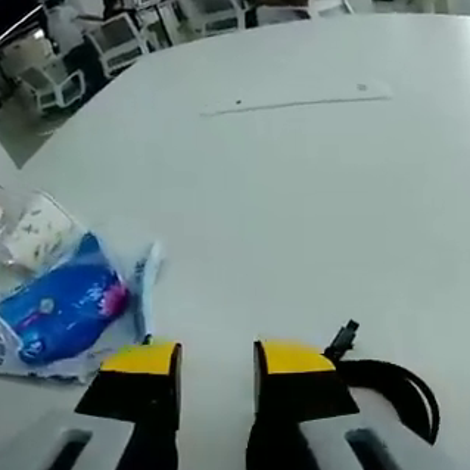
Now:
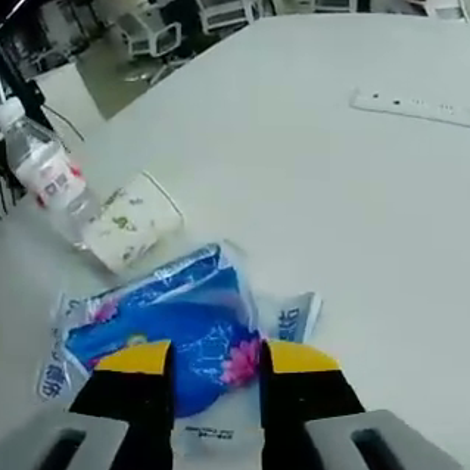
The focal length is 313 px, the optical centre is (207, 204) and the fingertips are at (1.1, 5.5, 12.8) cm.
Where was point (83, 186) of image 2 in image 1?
[1, 212]
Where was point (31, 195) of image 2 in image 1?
out of view
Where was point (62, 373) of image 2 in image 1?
[3, 347]
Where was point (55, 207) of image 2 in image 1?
out of view
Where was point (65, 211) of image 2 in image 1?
out of view
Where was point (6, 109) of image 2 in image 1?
out of view
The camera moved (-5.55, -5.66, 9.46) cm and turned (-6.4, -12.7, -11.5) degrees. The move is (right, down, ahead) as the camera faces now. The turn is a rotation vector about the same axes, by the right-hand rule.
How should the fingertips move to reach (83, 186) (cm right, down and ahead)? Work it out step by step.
Same point in image 1: (1, 212)
Lens distortion: too large to triangulate
Depth by eye: about 29.1 cm
Right of the camera: about -12.3 cm
Down from the camera: about -1.7 cm
Offset = (right, down, depth) - fingertips = (-12.3, -1.7, 29.1) - (1.1, 5.5, 12.8) = (-13.4, -7.2, 16.3) cm
Between the fingers? no
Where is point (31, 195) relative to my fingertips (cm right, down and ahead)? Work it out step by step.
Same point in image 1: out of view, so can't triangulate
Depth by eye: about 26.0 cm
Right of the camera: about -16.5 cm
Down from the camera: about -0.8 cm
Offset = (right, down, depth) - fingertips = (-16.5, -0.8, 26.0) - (1.1, 5.5, 12.8) = (-17.6, -6.3, 13.2) cm
Between the fingers? no
